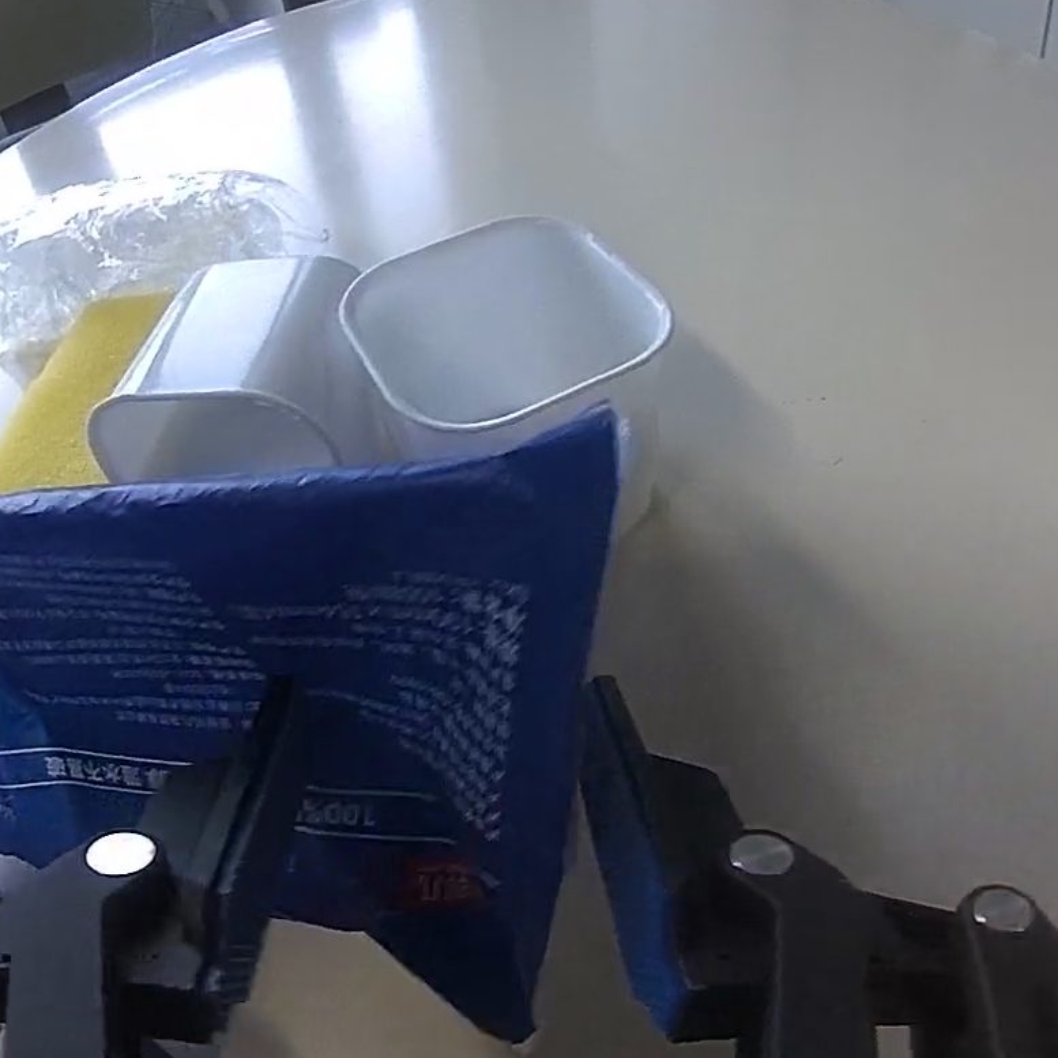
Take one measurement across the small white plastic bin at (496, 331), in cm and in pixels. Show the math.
True span ≈ 7.1 cm
Edges: (349, 289), (654, 398)
Apparent span = √((654 - 349)² + (398 - 289)²) = 324 px
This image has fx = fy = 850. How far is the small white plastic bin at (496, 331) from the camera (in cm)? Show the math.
Depth = focal length · true span / apparent span = 850 · 7.1 / 324 = 18.6 cm
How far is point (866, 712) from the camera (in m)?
0.159
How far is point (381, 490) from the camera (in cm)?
9.5
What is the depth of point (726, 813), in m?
0.085
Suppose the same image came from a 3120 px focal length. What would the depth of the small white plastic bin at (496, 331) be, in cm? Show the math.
Depth = focal length · true span / apparent span = 3120 · 7.1 / 324 = 68.4 cm
